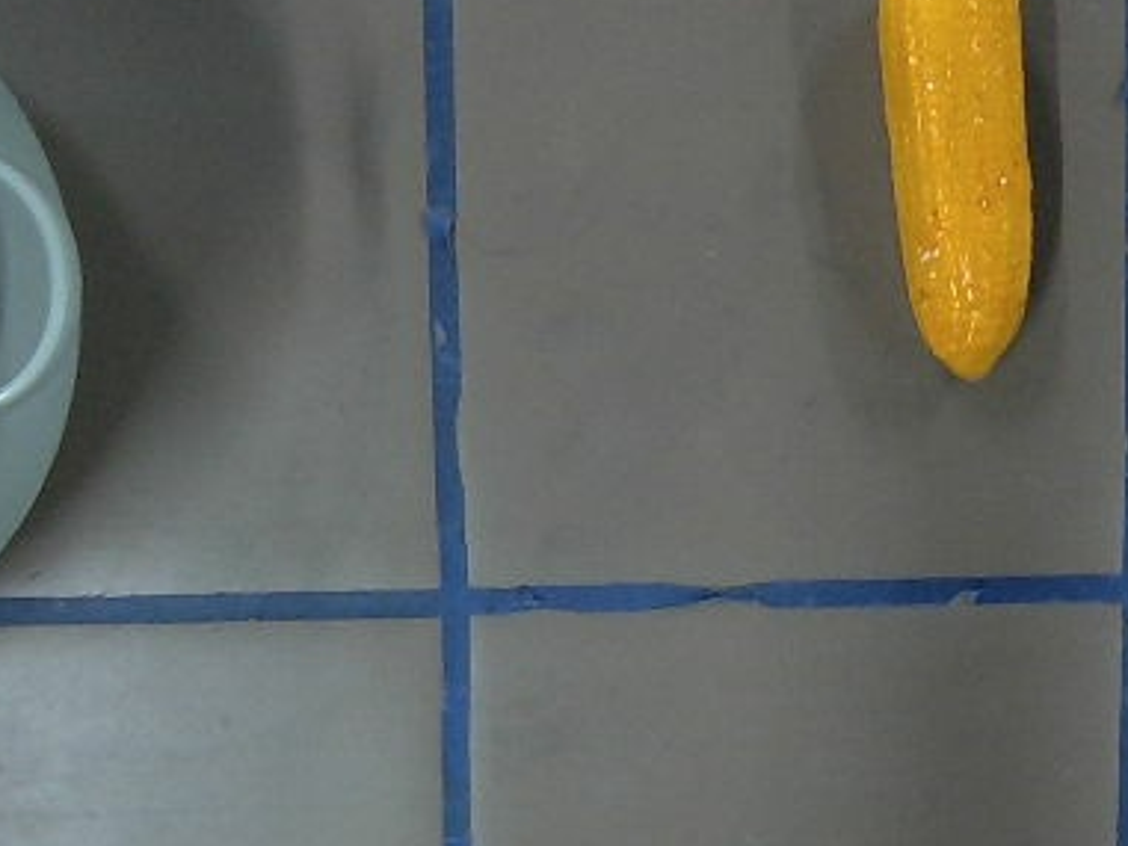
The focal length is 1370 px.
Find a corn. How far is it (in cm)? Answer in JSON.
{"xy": [951, 1], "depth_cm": 42.4}
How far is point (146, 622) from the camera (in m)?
0.475
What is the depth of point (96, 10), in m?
0.457
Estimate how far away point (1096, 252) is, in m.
0.465
